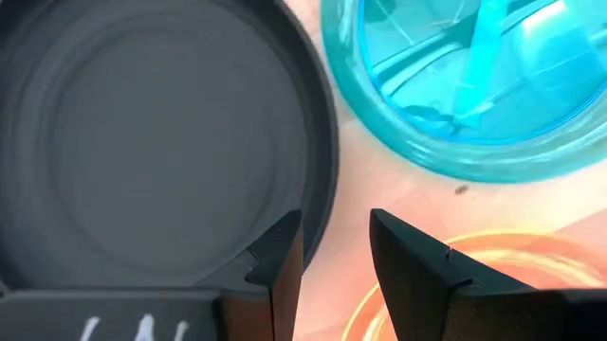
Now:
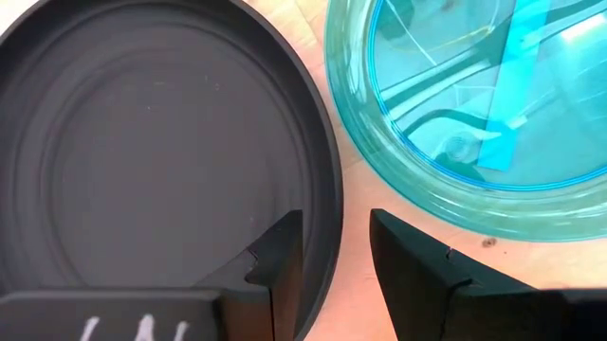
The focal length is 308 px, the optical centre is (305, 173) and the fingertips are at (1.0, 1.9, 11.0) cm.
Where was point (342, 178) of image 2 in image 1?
[338, 136]
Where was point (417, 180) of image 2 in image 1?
[402, 135]
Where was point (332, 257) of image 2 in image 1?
[326, 212]
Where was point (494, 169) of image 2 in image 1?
[467, 125]
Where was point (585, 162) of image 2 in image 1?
[542, 118]
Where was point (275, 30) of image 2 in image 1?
out of view
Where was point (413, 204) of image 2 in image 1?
[399, 155]
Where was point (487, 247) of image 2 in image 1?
[459, 194]
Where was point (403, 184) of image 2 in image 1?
[390, 138]
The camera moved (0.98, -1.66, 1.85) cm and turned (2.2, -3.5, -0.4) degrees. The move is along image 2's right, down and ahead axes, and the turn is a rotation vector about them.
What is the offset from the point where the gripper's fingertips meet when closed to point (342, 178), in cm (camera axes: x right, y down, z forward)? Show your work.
In image 1: (338, 136)
Lens distortion: small
With the camera's turn undone = (338, 136) rotated by (-2.2, 3.5, 0.4) degrees = (357, 148)
Shift in y = 148 − 178 = -30 px
Pixels from centre = 148 − 173 = -25 px
Depth = (focal length × move down − pixels from centre × move ahead) ÷ shift = (308 × (-1.66) − (-25) × 1.85) ÷ (-30) = (-511.28 − (-46.25)) ÷ (-30) = -465.03 ÷ (-30) = 15.5 cm
Right of the camera = (x − centre x) × depth ÷ focal length = (342 − 305) × 15.5 ÷ 308 = 1.9 cm
Down from the camera = (y − centre y) × depth ÷ focal length = (178 − 173) × 15.5 ÷ 308 = 0.3 cm
From the fingertips = (right, down, depth) − fingertips = (1.9, 0.3, 15.5) − (1.0, 1.9, 11.0) = (0.9, -1.6, 4.5) cm
Would closing now pinch that exact spot? no
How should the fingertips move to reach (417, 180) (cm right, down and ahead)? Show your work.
In image 1: (402, 135)
Lens distortion: small
With the camera's turn undone = (402, 135) rotated by (-2.2, 3.5, 0.4) degrees = (423, 147)
Shift in y = 147 − 180 = -33 px
Pixels from centre = 147 − 173 = -26 px
Depth = (focal length × move down − pixels from centre × move ahead) ÷ shift = (308 × (-1.66) − (-26) × 1.85) ÷ (-33) = (-511.28 − (-48.1)) ÷ (-33) = -463.18 ÷ (-33) = 14.0 cm
Right of the camera = (x − centre x) × depth ÷ focal length = (417 − 305) × 14.0 ÷ 308 = 5.1 cm
Down from the camera = (y − centre y) × depth ÷ focal length = (180 − 173) × 14.0 ÷ 308 = 0.3 cm
From the fingertips = (right, down, depth) − fingertips = (5.1, 0.3, 14.0) − (1.0, 1.9, 11.0) = (4.1, -1.6, 3.0) cm
Would closing now pinch that exact spot? no
